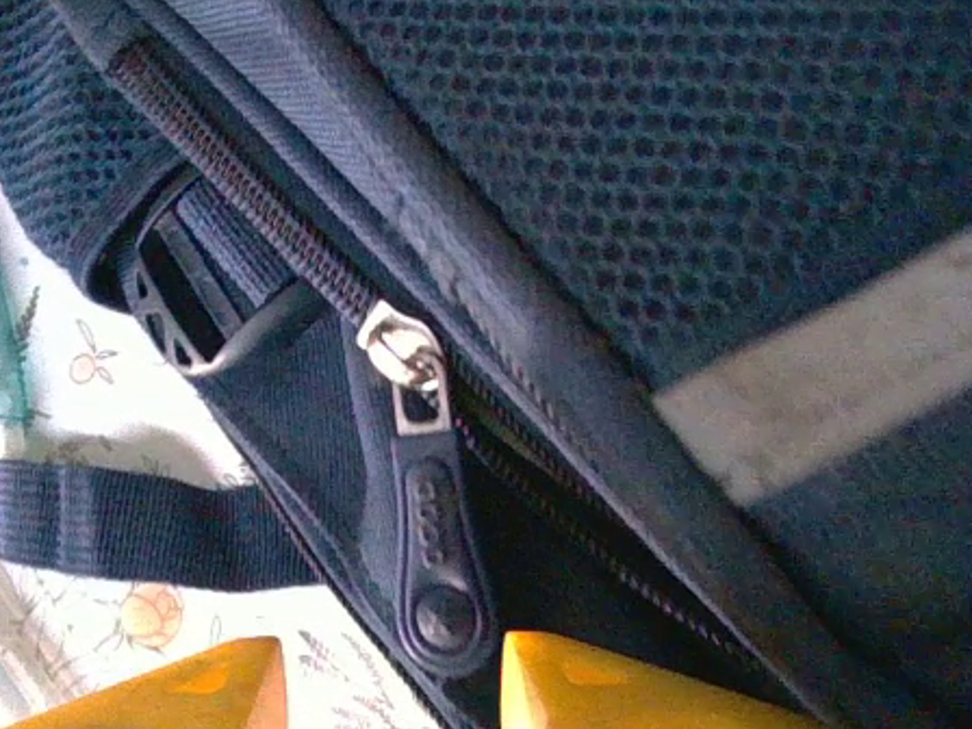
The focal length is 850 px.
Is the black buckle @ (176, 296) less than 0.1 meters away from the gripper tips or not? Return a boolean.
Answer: true
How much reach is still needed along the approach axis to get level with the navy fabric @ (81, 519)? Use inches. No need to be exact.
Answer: about 3 inches
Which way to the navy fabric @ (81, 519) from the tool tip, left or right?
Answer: left
